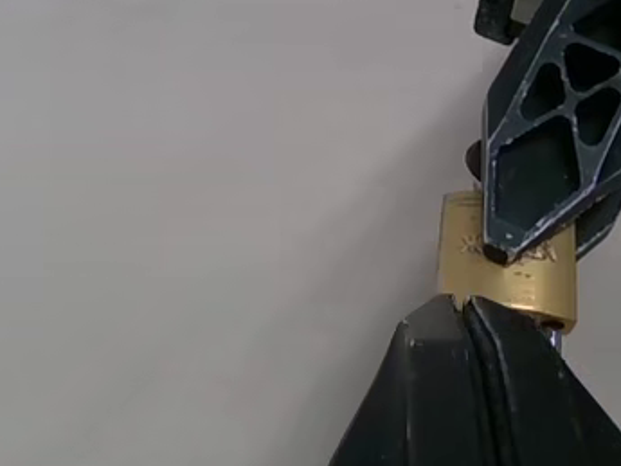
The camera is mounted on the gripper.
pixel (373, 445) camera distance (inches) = 3
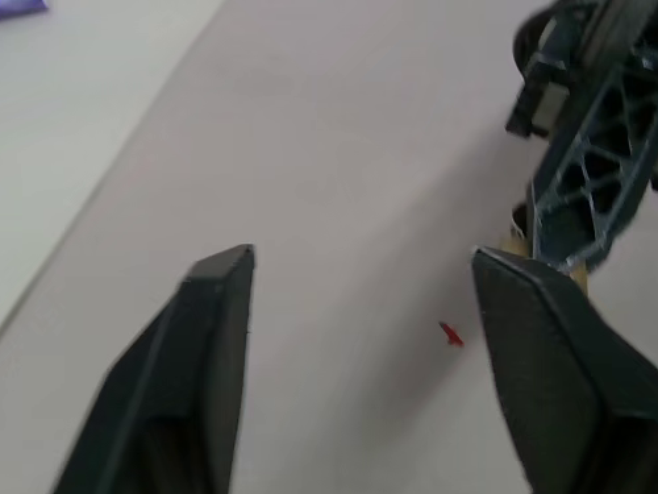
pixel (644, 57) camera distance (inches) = 6
